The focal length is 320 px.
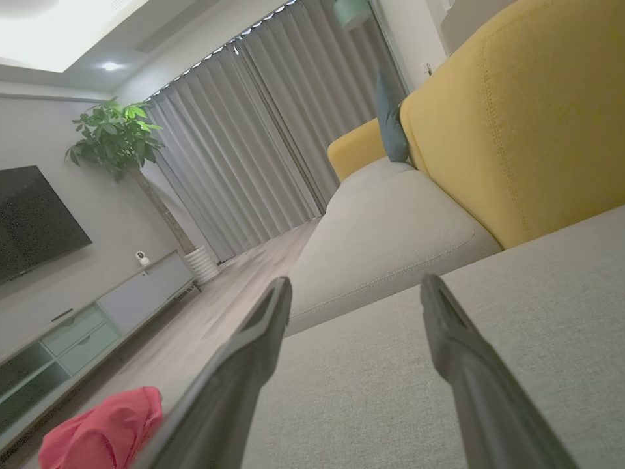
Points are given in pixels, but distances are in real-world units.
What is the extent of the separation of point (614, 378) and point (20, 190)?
3317 mm

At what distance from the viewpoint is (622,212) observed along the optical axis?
0.380 meters

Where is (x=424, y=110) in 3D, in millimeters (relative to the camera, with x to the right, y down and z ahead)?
(353, -392, 1011)

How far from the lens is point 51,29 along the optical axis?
281.5 cm

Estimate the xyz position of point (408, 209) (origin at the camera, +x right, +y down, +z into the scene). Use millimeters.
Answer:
(280, -74, 921)

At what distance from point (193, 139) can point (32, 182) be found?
66.89 inches

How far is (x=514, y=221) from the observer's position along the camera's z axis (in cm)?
53.9

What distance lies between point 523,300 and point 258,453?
12.33 inches

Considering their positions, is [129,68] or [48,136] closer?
[48,136]

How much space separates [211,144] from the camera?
3975mm

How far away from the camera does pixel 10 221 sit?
2.365 m

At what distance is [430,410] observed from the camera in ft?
0.810

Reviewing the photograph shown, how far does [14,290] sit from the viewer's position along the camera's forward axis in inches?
89.34

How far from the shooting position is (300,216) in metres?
3.998

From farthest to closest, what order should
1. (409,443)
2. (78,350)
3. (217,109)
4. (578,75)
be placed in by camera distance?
(217,109) → (78,350) → (578,75) → (409,443)

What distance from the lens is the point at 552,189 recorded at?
48.1 cm

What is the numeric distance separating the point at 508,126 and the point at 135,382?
2.191 meters

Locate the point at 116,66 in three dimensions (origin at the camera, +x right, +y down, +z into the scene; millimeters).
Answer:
(-1993, -1713, 3613)

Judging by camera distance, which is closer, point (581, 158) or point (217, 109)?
point (581, 158)

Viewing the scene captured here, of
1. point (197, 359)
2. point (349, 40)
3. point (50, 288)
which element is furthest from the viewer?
point (349, 40)

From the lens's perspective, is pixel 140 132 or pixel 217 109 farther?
pixel 217 109

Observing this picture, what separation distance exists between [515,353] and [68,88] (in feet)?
14.356

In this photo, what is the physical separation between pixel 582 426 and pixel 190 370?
1.734 meters
